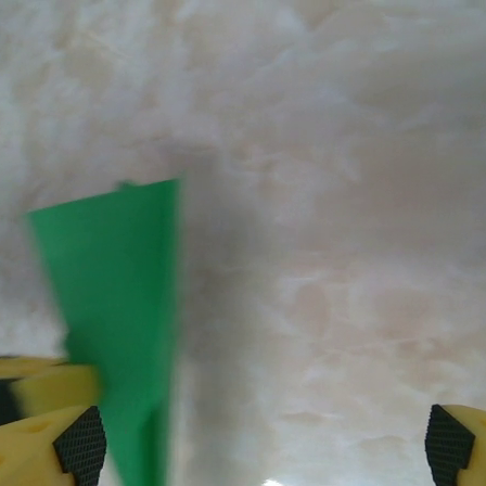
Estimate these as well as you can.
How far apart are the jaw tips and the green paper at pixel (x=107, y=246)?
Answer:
I estimate 0.134m.
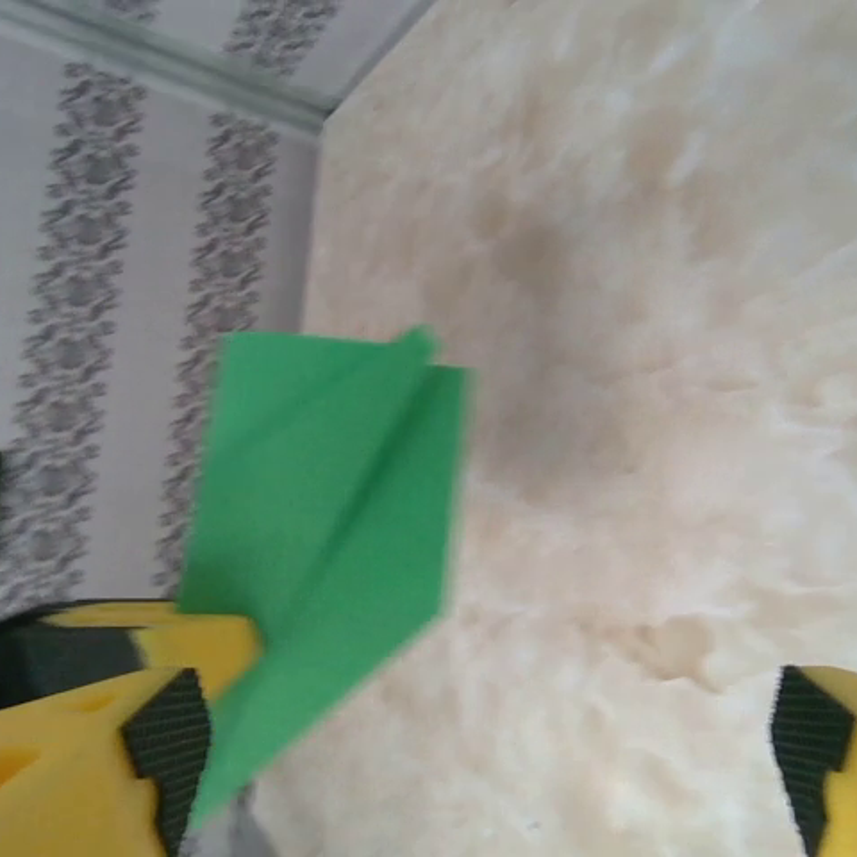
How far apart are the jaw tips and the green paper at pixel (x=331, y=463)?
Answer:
I estimate 0.171m.
